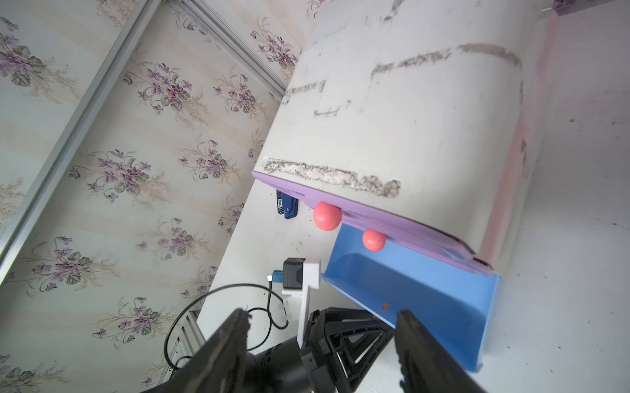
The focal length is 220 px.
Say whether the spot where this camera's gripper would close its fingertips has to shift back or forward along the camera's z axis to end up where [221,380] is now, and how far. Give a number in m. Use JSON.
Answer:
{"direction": "back", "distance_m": 0.021}

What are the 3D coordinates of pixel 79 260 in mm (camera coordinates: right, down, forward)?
(-534, 138, 499)

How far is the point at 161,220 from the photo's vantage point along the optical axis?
0.59 meters

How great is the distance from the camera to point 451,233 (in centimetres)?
9.6

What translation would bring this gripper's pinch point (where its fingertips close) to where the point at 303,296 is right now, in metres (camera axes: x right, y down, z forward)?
(-0.015, 0.061, 0.166)

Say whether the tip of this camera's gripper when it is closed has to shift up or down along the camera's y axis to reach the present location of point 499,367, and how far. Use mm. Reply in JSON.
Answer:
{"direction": "down", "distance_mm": 109}

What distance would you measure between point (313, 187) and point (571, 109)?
0.32 m

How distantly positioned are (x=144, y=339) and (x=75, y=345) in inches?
5.29

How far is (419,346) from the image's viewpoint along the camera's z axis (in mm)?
73

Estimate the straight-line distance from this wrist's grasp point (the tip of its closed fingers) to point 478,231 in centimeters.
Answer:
8.2

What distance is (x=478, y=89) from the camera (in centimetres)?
10.2

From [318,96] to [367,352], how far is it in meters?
0.25

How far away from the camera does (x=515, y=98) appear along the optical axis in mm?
108

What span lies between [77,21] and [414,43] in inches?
26.50

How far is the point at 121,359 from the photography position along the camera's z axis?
57.4 centimetres

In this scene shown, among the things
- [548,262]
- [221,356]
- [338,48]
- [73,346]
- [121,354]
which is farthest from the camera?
[121,354]

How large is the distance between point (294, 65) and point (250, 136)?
244mm

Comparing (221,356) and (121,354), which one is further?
(121,354)

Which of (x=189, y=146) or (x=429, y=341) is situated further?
(x=189, y=146)

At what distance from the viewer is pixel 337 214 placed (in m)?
0.17

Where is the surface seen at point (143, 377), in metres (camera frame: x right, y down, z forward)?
(-0.479, 0.473, 0.613)

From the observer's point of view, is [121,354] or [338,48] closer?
[338,48]

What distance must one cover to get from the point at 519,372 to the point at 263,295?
15.90 inches

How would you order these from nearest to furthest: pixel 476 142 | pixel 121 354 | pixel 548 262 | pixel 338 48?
pixel 476 142 → pixel 338 48 → pixel 548 262 → pixel 121 354

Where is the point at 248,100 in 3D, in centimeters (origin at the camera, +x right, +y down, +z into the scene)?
(-21.6, -28.3, 70.4)

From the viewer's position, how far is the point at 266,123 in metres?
0.75

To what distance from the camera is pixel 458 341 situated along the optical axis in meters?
0.24
